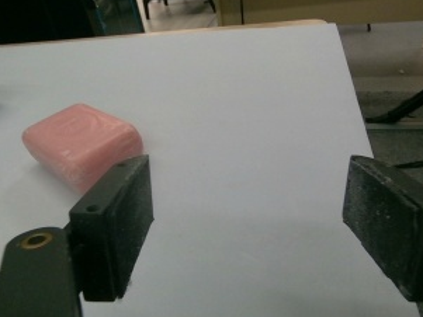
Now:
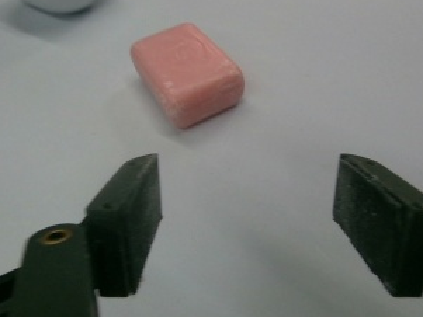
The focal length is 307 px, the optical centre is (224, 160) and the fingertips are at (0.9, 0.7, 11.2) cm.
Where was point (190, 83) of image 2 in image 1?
[87, 147]
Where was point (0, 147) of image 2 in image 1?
out of view
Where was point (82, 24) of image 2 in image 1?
out of view
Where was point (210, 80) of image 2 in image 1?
[106, 141]
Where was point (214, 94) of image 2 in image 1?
[114, 152]
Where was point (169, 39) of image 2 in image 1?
[60, 118]
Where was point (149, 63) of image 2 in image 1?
[43, 142]
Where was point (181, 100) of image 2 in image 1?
[82, 163]
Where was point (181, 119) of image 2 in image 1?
[86, 183]
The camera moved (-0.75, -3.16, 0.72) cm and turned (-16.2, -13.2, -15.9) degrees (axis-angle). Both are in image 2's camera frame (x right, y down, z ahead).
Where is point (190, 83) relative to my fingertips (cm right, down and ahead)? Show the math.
Same point in image 1: (87, 147)
Lens distortion: small
With the camera's turn undone = (87, 147) rotated by (16.2, 13.2, 15.9) degrees = (179, 33)
Parallax in y = 33 - 83 = -50 px
Pixels from centre = 33 - 160 = -127 px
Depth = (focal length × move down - pixels from centre × move ahead) / parallax = (307 × (-3.16) - (-127) × 0.72) / (-50) = (-970.12 - (-91.44)) / (-50) = -878.68 / (-50) = 17.6 cm
Right of the camera = (x - centre x) × depth / focal length = (190 - 224) × 17.6 / 307 = -1.9 cm
Down from the camera = (y - centre y) × depth / focal length = (83 - 160) × 17.6 / 307 = -4.4 cm
From the fingertips = (right, down, depth) - fingertips = (-1.9, -4.4, 17.6) - (0.9, 0.7, 11.2) = (-2.8, -5.1, 6.4) cm
Between the fingers? no
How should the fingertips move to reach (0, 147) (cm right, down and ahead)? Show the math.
Same point in image 1: out of view, so can't triangulate
Depth ≈ 20.3 cm
Right of the camera ≈ -15.0 cm
Down from the camera ≈ -0.9 cm
From the fingertips = (right, down, depth) - fingertips = (-15.0, -0.9, 20.3) - (0.9, 0.7, 11.2) = (-15.9, -1.6, 9.1) cm
Between the fingers? no
